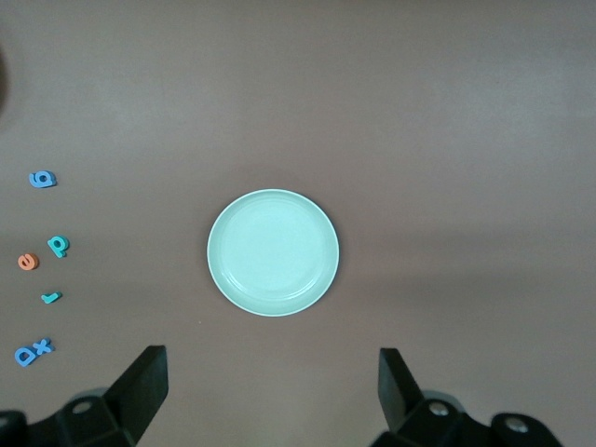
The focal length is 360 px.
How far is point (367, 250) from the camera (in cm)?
56.7
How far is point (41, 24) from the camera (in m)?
0.508
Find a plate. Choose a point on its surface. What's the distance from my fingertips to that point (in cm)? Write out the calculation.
Where the fingertips would meet: at (276, 356), depth ≈ 16.4 cm
Plate: at (272, 246), depth ≈ 56.1 cm
Ahead = object depth - fingertip depth = 56.1 - 16.4 = 39.7 cm
Right of the fingertips ≈ -3.3 cm
Down from the fingertips ≈ -2.7 cm
Distance = sqrt(ahead^2 + right^2 + down^2) = sqrt(39.7^2 + (-3.3)^2 + (-2.7)^2) = 39.9 cm
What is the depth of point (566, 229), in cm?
56.1
